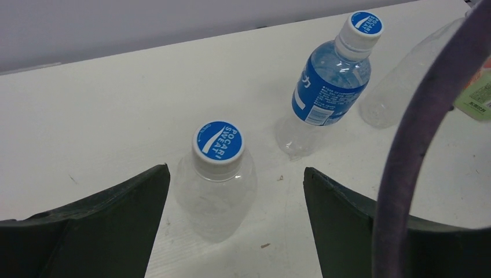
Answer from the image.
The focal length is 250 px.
The blue label @ (322, 101) is how far from the camera?
A. 53 centimeters B. 24 centimeters
Answer: B
The blue-labelled bottle @ (334, 76) is how far from the camera?
A. 22 centimeters B. 11 centimeters
Answer: A
dist the blue label @ (322, 101) to the blue-labelled bottle @ (334, 76)?
A. 6 centimeters B. 4 centimeters C. 3 centimeters D. 8 centimeters
Answer: C
What's the grasp width for the blue-labelled bottle @ (334, 76)?
A. 6 centimeters B. 15 centimeters C. 9 centimeters
Answer: A
